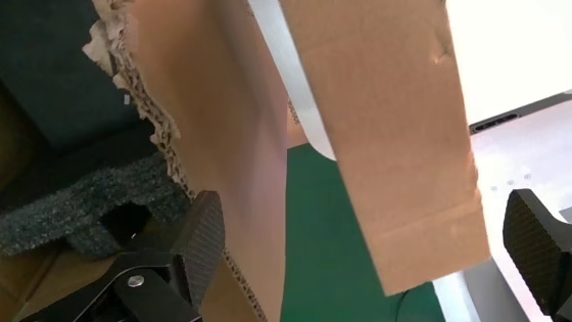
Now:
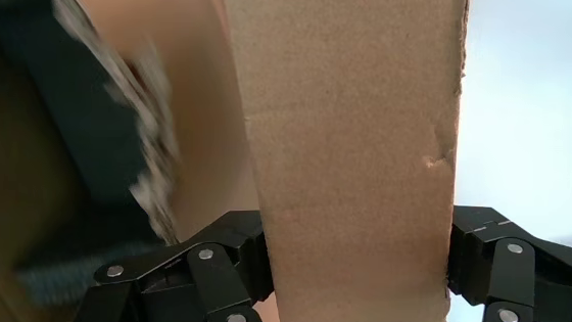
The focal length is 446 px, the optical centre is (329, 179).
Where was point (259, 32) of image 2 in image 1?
moved
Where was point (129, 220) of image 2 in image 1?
[90, 149]
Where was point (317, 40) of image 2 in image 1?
moved
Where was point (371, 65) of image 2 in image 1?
moved
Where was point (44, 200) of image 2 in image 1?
out of view
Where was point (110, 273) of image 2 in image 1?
on the gripper
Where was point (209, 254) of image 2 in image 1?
on the gripper
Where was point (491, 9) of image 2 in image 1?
out of view
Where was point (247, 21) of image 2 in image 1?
moved
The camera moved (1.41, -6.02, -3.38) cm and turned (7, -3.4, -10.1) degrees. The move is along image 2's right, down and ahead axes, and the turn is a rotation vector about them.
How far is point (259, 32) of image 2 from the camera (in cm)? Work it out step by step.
Same point in image 1: it moved, so can't triangulate
Estimated depth ≈ 10.7 cm
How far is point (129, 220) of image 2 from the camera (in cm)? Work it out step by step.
Same point in image 1: (90, 149)
Lens distortion: small
Corrected for the turn = (90, 149) rotated by (-7, 3.4, 10.1) degrees = (128, 166)
Parallax in y = 166 − 220 = -54 px
Pixels from centre = 166 − 179 = -13 px
Depth = (focal length × move down − pixels from centre × move ahead) / parallax = (446 × (-6.02) − (-13) × (-3.38)) / (-54) = (-2684.92 − 43.94) / (-54) = -2728.86 / (-54) = 50.5 cm
